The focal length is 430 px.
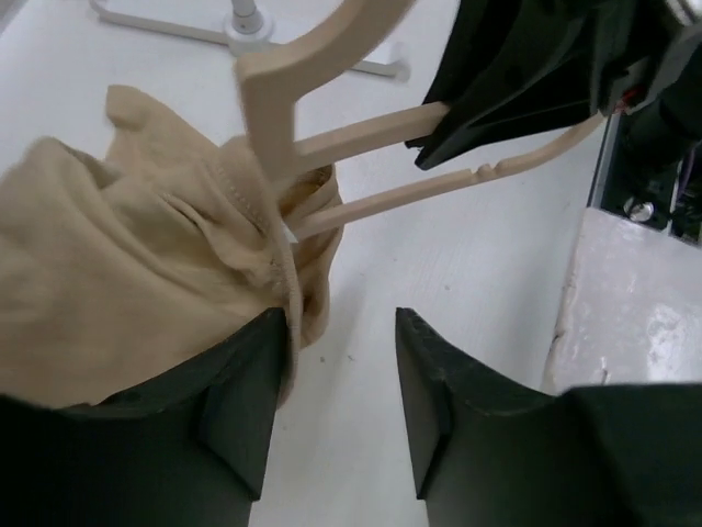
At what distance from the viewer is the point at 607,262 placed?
0.446 metres

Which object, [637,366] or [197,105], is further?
[197,105]

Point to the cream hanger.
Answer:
(361, 137)

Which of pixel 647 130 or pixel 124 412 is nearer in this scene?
pixel 124 412

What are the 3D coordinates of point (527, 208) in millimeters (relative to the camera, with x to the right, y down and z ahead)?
(186, -66, 461)

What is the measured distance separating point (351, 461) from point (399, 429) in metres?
0.052

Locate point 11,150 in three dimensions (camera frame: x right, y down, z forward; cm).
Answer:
(-36.8, -12.7, 45.6)

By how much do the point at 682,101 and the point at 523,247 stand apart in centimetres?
18.7

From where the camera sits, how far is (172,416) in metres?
0.063

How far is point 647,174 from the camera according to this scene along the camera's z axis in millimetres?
471

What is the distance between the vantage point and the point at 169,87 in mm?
483

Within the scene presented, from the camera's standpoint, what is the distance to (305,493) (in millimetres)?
379

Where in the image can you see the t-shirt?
(120,275)

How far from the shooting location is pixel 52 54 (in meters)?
0.490

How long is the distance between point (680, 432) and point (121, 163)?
51.2cm

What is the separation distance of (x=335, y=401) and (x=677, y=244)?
39.8cm

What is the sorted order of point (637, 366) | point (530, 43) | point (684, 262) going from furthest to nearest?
point (684, 262), point (637, 366), point (530, 43)

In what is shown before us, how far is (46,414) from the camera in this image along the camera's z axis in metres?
0.041

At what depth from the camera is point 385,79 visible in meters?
0.498
